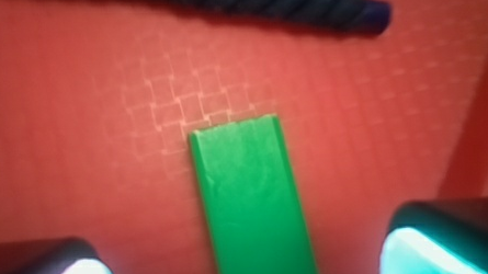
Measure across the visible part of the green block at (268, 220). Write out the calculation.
Physical size ≈ 2.9 cm
Opposite edges: (210, 234), (304, 213)
Apparent size = √((304 − 210)² + (234 − 213)²) = 96 px
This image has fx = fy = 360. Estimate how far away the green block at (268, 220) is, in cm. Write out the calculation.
Distance from the camera = focal length × physical size / apparent size = 360 × 2.9 / 96 = 10.9 cm
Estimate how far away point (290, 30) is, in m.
0.137
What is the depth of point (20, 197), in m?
0.109
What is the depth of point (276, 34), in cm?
13.5
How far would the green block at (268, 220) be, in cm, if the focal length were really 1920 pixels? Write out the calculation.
Distance from the camera = focal length × physical size / apparent size = 1920 × 2.9 / 96 = 58.0 cm
